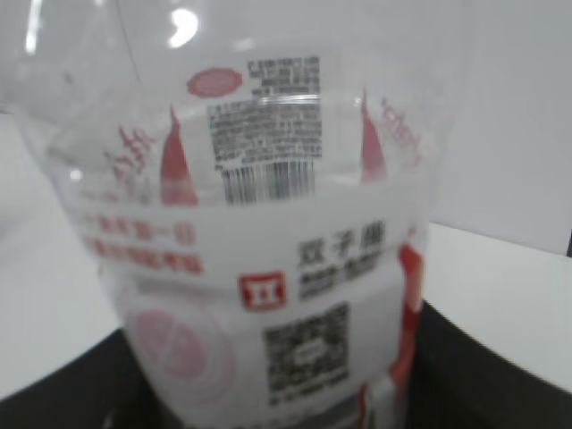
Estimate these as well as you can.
**Pixel (517, 116) — depth?**
25.4 centimetres

**Pixel (555, 290) — depth?**
24.6 centimetres

**Pixel (456, 156) — depth?**
28.8 centimetres

**Pixel (56, 197) — depth?**
42.3 centimetres

